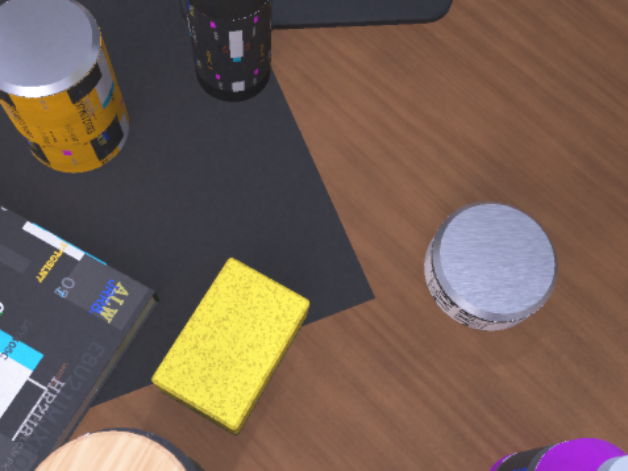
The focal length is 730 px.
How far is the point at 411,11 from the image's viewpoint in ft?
1.899

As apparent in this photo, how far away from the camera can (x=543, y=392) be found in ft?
1.599

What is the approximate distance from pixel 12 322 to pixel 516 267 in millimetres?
327

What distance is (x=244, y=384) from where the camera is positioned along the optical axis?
1.436 feet

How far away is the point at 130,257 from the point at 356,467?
207mm

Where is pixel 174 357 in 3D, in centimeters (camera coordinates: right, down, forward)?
(-8.5, 7.4, 44.1)

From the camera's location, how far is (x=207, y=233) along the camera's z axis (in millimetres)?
511

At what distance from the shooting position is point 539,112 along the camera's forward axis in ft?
1.855

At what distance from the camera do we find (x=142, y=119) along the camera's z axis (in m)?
0.540

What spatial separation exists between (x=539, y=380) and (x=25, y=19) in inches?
15.76

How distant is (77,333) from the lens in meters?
0.457

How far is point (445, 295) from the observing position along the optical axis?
1.568 feet

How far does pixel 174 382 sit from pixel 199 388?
16 mm

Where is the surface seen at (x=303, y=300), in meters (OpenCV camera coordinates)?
(-0.007, 0.041, 0.459)

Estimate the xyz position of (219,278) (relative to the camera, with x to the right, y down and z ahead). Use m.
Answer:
(-0.060, 0.027, 0.460)

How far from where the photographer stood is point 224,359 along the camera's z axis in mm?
442

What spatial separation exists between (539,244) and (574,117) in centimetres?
13.5
